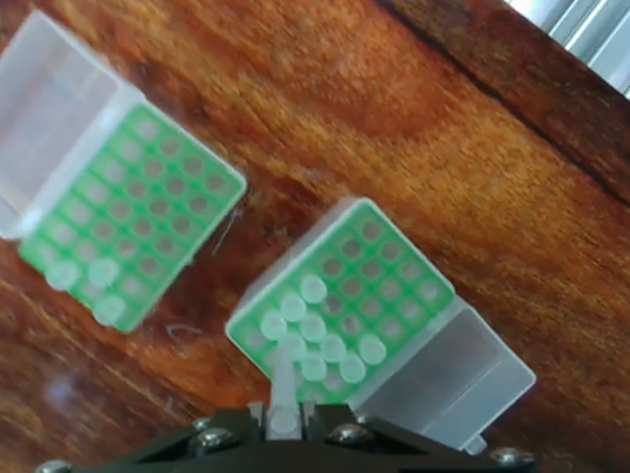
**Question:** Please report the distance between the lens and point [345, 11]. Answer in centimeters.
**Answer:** About 55.1 cm.

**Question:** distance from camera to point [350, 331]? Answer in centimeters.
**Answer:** 44.1 cm, roughly.

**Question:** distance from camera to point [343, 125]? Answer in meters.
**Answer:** 0.560 m or so.

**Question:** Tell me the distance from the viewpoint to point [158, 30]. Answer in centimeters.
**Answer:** I'd say 54.6 cm.

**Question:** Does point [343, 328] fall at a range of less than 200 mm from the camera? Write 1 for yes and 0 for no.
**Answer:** 0

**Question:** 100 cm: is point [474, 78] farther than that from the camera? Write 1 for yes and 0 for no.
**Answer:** 0

